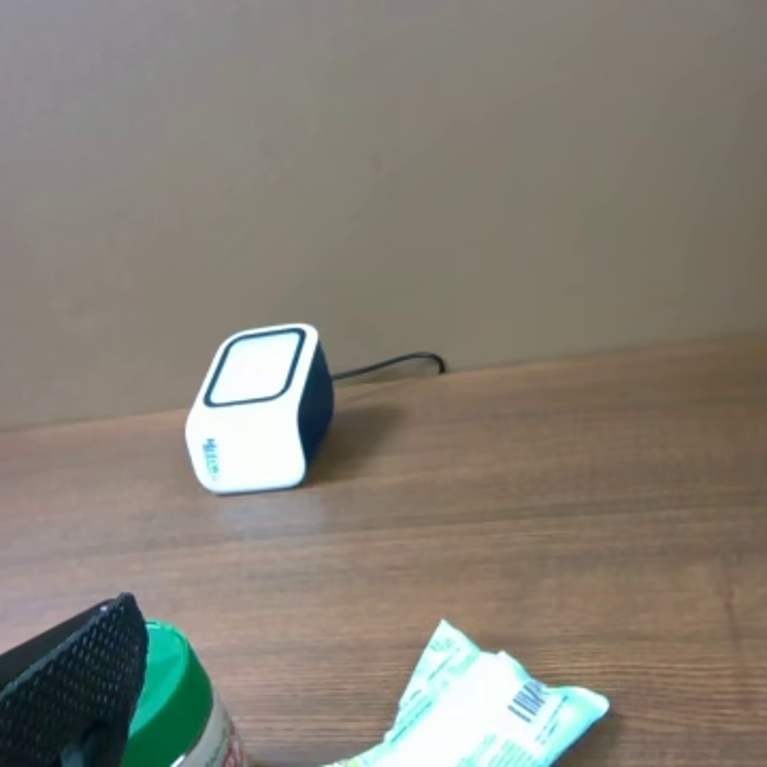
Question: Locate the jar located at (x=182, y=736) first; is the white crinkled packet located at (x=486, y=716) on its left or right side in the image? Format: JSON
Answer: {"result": "right"}

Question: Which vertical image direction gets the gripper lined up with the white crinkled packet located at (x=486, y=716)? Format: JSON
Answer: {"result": "down"}

